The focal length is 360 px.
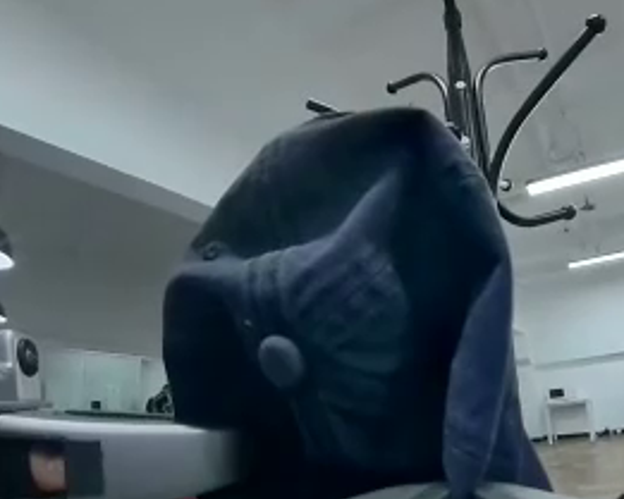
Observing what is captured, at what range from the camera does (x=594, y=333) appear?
14.036 feet

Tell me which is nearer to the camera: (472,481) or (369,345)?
(472,481)

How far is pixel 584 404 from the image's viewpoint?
13.660ft

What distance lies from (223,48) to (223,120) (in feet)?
1.972

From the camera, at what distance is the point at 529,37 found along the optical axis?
7.452 feet

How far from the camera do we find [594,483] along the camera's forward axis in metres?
2.264

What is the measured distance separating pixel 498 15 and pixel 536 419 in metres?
5.702

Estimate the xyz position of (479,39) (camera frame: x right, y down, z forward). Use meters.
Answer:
(1.132, -1.671, 2.435)

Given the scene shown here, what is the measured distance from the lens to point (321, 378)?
120 mm

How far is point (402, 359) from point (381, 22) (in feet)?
9.547

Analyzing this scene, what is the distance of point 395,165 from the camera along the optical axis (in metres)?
0.130

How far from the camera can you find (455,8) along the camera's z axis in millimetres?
426

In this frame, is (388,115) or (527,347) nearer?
(388,115)

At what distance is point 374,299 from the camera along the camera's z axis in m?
0.117

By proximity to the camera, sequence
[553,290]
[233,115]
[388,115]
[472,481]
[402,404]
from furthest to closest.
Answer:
[553,290] → [233,115] → [388,115] → [402,404] → [472,481]

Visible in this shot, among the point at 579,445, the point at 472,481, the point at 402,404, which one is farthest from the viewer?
the point at 579,445

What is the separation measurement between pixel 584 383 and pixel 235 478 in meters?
6.163

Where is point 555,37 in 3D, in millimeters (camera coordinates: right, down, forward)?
(1668, -1739, 2189)

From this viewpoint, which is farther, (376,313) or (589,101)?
(589,101)

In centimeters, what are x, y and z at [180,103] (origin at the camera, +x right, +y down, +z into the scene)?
(-80.5, -85.6, 224.1)

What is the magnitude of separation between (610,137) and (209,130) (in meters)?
3.554

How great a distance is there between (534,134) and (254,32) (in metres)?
2.607

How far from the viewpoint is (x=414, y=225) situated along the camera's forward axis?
0.397ft
